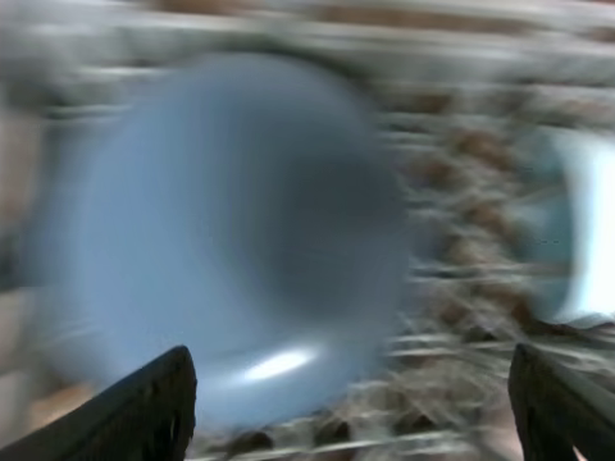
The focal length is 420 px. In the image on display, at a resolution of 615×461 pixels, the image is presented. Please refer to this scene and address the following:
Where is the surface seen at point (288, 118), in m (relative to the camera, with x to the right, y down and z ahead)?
(-0.008, -0.054, 0.202)

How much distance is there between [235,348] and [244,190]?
7.1 cm

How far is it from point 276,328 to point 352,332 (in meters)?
0.035

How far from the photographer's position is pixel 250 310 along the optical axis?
0.188 meters

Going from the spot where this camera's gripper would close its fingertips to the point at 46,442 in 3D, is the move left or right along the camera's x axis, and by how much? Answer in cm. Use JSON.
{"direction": "left", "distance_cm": 4.5}

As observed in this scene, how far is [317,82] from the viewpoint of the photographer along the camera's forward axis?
0.209 meters

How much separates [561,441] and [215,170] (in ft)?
0.550

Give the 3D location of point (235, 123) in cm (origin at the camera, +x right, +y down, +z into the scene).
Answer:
(-3.4, -5.1, 19.9)

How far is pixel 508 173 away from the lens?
300 millimetres

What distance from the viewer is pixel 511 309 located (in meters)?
0.291

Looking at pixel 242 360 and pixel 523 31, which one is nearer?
pixel 242 360

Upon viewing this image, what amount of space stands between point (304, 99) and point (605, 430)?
0.590 feet

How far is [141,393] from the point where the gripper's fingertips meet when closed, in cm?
4.2

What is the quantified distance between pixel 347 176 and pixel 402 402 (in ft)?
0.557

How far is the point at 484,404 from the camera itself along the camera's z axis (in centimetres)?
28.1

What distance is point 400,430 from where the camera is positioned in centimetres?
27.5

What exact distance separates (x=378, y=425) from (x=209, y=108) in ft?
0.731

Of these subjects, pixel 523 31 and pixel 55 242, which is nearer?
pixel 55 242

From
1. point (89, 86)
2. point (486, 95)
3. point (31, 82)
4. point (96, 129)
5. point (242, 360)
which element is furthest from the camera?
point (486, 95)

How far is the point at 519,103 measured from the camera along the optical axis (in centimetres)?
30.2

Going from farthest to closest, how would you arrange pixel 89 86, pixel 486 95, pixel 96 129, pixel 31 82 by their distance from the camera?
pixel 486 95, pixel 89 86, pixel 31 82, pixel 96 129

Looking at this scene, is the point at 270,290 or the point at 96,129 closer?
the point at 270,290

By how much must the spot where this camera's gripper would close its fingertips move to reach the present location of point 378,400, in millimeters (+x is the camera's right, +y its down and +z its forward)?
(40, 80, 182)

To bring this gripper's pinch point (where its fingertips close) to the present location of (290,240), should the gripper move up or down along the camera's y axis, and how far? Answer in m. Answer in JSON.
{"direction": "up", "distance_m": 0.030}

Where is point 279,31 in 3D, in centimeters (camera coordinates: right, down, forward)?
(-1.6, -11.7, 24.4)

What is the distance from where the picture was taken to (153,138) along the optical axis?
0.653 ft

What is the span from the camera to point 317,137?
0.662 ft
